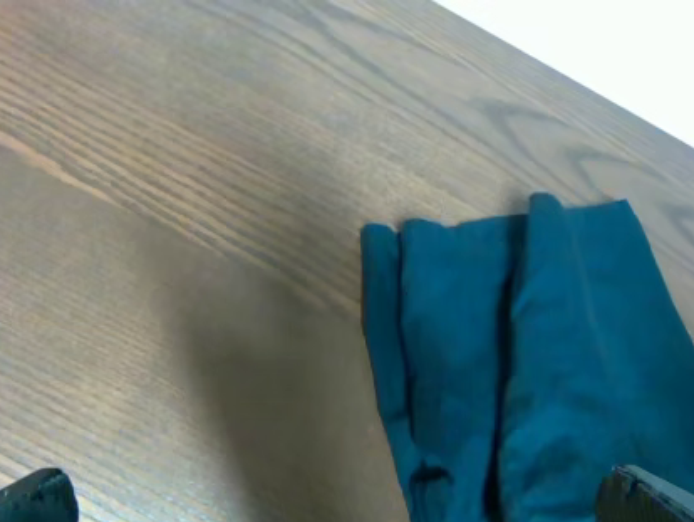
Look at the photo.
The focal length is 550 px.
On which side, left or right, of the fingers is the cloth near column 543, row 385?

Right

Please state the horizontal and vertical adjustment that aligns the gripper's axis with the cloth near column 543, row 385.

Right: 0.146 m, down: 0.150 m

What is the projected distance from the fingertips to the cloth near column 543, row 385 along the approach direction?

0.250 m

